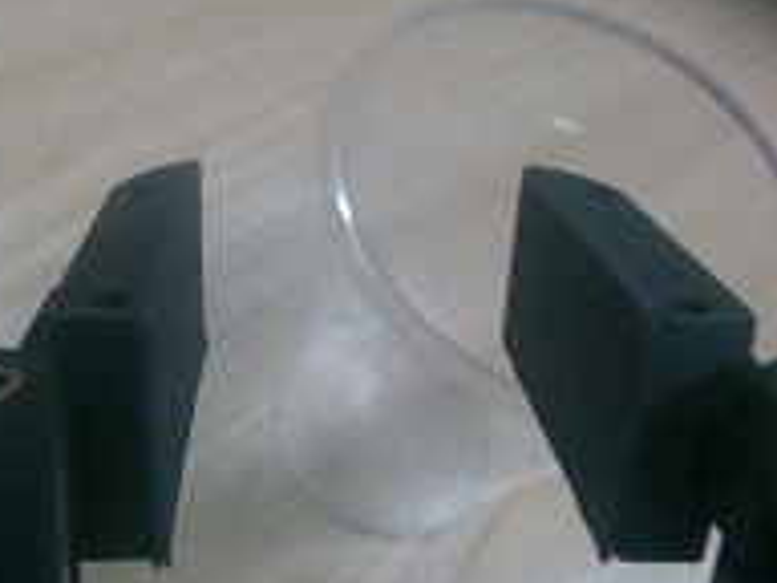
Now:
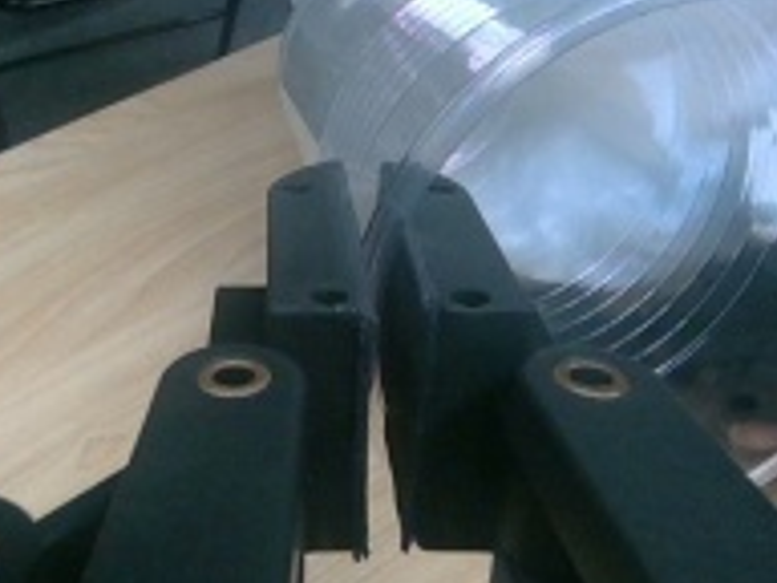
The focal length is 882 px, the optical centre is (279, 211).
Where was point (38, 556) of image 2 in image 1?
on the gripper
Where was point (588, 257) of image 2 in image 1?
out of view
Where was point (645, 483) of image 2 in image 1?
on the gripper
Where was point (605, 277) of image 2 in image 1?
out of view
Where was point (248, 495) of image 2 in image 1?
on the gripper
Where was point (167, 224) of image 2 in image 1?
out of view
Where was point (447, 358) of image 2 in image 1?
on the gripper
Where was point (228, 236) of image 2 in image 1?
out of view
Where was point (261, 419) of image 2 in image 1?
on the gripper
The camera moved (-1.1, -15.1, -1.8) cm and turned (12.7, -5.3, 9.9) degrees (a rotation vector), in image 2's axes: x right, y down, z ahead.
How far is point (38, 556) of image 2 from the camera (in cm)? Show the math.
Match in image 1: it moves with the camera, so can't triangulate
Depth ~ 5.7 cm
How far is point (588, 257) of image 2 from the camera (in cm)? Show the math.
Match in image 1: out of view, so can't triangulate
Depth ~ 18.7 cm
